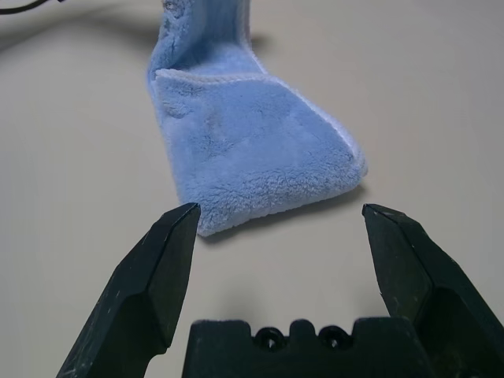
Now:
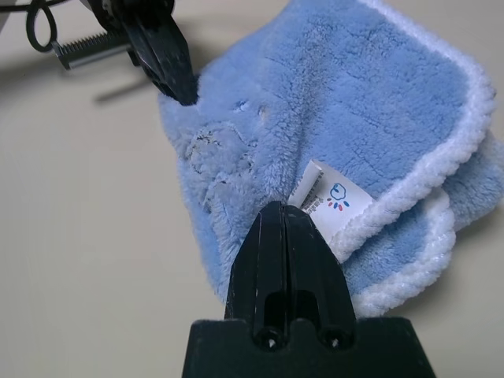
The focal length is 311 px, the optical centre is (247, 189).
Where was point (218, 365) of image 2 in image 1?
on the gripper
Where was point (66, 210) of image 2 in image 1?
[56, 170]
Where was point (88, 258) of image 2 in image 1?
[75, 203]
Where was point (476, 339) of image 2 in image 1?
[317, 258]
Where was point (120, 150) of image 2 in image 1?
[97, 130]
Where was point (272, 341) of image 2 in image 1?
on the gripper
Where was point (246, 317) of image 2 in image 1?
on the gripper
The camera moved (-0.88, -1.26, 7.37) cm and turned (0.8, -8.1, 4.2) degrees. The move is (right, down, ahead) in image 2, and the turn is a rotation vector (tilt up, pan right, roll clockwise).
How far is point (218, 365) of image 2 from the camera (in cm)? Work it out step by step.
Match in image 1: it moves with the camera, so can't triangulate
Depth: about 5.7 cm
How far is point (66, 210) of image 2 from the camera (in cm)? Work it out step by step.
Match in image 1: (56, 170)
Lens distortion: small
Without the rotation = (56, 170) rotated by (-0.8, 8.1, -4.2) degrees = (111, 187)
Disparity in x = 111 - 66 = 45 px
Pixels from centre = 111 - 247 = -136 px
Depth = (focal length * move right - pixels from centre * move ahead) / disparity = (311 * (-0.88) - (-136) * 7.37) / 45 = (-273.68 - (-1002.32)) / 45 = 728.64 / 45 = 16.2 cm
